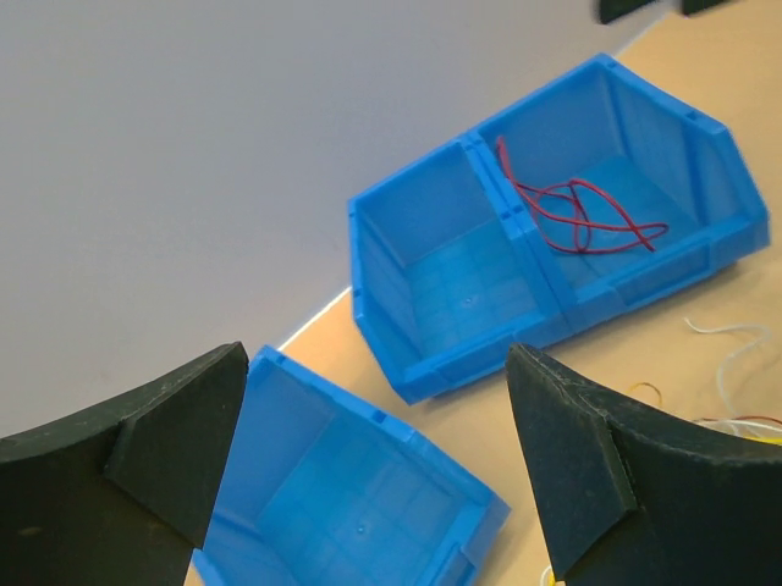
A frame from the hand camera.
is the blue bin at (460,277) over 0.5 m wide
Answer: No.
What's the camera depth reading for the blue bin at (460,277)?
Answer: 0.527 m.
